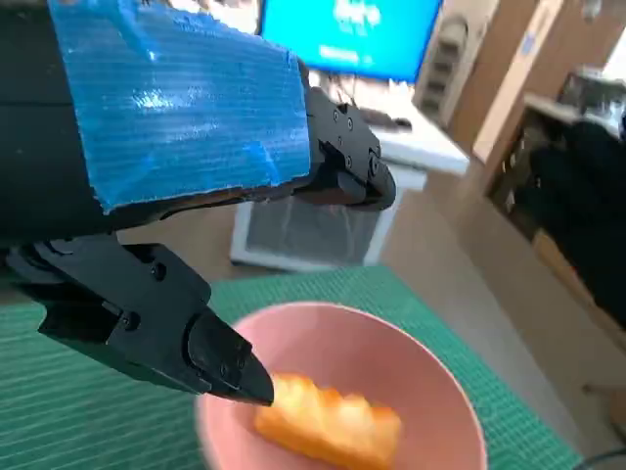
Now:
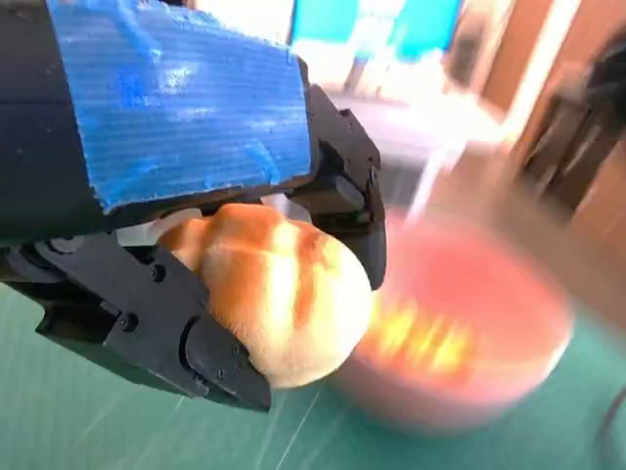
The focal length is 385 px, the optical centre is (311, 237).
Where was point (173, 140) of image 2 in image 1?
on the gripper
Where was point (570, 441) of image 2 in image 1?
out of view
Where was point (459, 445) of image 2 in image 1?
out of view
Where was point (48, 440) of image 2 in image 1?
out of view
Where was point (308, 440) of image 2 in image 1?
out of view
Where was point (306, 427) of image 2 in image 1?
out of view
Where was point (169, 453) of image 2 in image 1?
out of view
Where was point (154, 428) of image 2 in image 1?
out of view
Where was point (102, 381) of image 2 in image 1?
out of view
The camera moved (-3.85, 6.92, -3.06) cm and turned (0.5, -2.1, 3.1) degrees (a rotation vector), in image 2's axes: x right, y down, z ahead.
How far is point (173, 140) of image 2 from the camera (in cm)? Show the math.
In image 1: it moves with the camera, so can't triangulate
Depth by eye ~ 6.2 cm
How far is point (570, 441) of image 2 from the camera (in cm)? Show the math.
In image 1: out of view, so can't triangulate
Depth by eye ~ 30.7 cm
